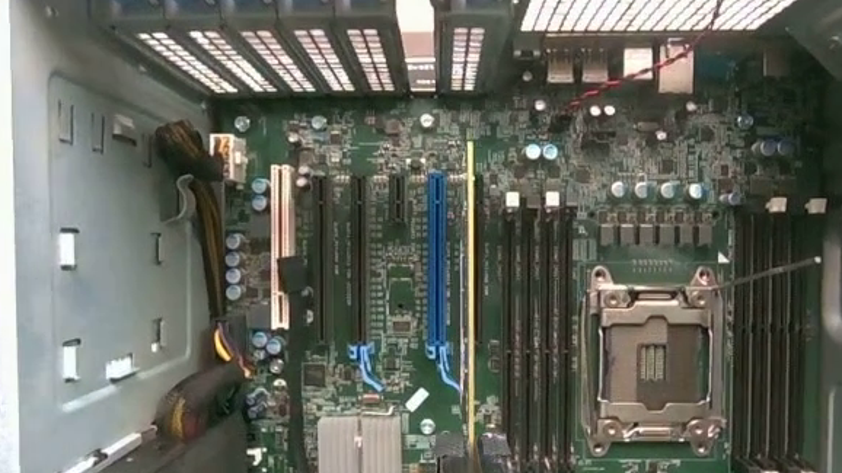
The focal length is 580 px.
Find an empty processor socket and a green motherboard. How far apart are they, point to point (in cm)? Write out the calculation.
Empty processor socket: at (656, 360), depth: about 30.7 cm
Green motherboard: at (394, 300), depth: about 31.2 cm
Offset in the image plane: about 14.5 cm
Depth offset = 31.2 - 30.7 = 0.5 cm
Total distance = sqrt(offset in the image plane^2 + depth offset^2) = sqrt(14.5^2 + 0.5^2) = 14.5 cm
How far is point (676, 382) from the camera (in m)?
0.307
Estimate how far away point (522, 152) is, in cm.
30.8
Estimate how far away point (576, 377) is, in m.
0.310
